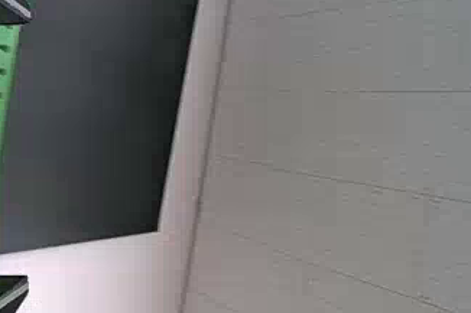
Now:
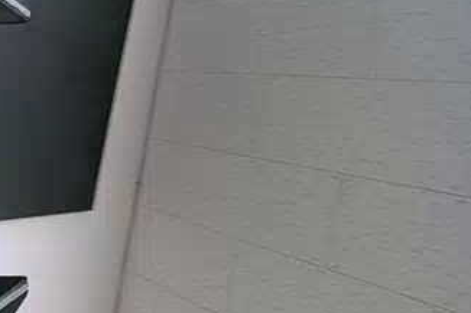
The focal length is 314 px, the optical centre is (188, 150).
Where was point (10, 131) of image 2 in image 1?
[87, 157]
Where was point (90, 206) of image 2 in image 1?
[154, 228]
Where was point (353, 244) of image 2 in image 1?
[445, 273]
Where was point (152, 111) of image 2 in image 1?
[211, 130]
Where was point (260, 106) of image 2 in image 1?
[328, 122]
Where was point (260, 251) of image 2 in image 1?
[334, 276]
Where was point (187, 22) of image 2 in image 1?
[245, 40]
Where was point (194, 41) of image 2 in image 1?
[253, 58]
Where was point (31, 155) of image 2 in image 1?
[104, 178]
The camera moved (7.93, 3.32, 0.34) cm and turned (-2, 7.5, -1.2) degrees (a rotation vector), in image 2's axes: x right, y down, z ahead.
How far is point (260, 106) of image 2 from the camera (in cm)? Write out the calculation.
Match in image 1: (328, 122)
Lens distortion: small
Without the rotation = (328, 122) rotated by (2, -7.5, 1.2) degrees = (282, 115)
Parallax in x = 282 - 260 = 22 px
Pixels from centre = 282 - 188 = 94 px
Depth = (focal length * move right - pixels from centre * move ahead) / parallax = (314 * 7.93 - 94 * 0.34) / 22 = (2490.02 - 31.96) / 22 = 2458.06 / 22 = 111.7 cm
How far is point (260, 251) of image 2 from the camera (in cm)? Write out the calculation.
Match in image 1: (334, 276)
Lens distortion: small
Without the rotation = (334, 276) rotated by (2, -7.5, 1.2) degrees = (283, 260)
Parallax in x = 283 - 260 = 23 px
Pixels from centre = 283 - 188 = 95 px
Depth = (focal length * move right - pixels from centre * move ahead) / parallax = (314 * 7.93 - 95 * 0.34) / 23 = (2490.02 - 32.3) / 23 = 2457.72 / 23 = 106.9 cm
